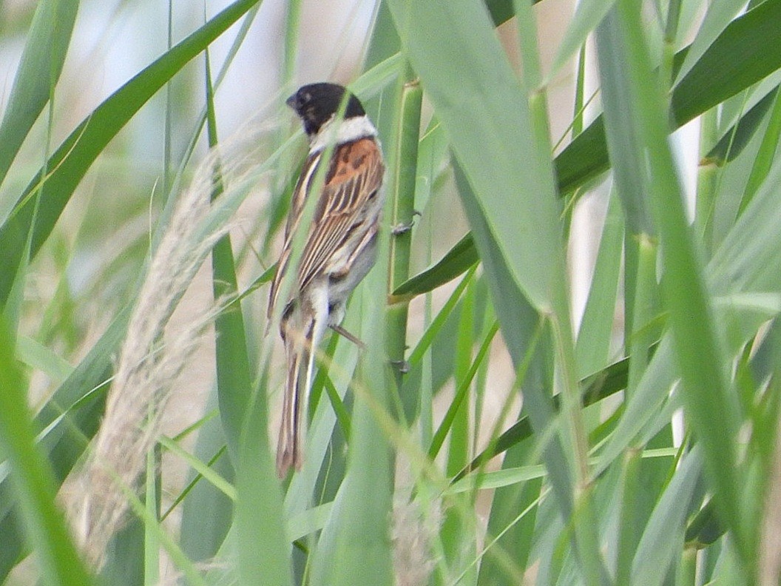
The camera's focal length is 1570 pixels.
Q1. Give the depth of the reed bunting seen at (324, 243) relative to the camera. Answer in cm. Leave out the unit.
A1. 54.4

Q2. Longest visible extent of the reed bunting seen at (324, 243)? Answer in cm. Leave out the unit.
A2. 13.5

